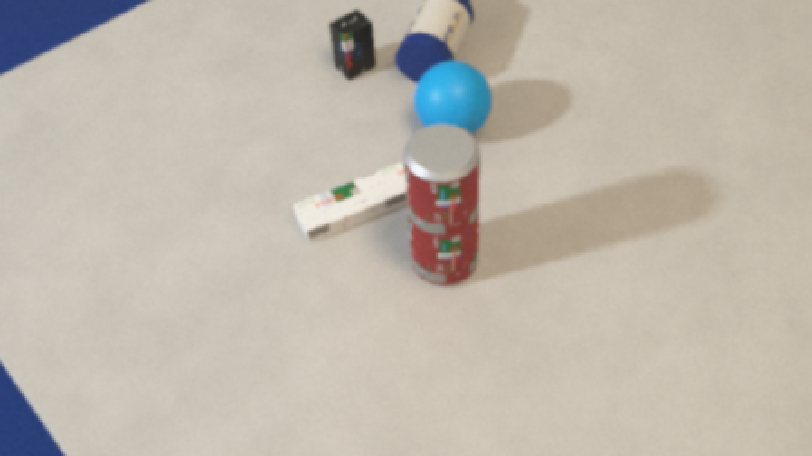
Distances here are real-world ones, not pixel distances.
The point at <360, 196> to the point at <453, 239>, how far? 12 centimeters
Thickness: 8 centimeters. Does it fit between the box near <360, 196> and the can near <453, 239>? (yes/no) no
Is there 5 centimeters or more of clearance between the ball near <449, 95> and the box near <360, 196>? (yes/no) no
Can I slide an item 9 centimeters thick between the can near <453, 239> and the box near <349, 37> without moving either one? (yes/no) yes
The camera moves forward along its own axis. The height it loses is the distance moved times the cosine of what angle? 37°
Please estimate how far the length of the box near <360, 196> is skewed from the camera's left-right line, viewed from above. 26°
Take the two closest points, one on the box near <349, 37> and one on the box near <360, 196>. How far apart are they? 12 centimeters
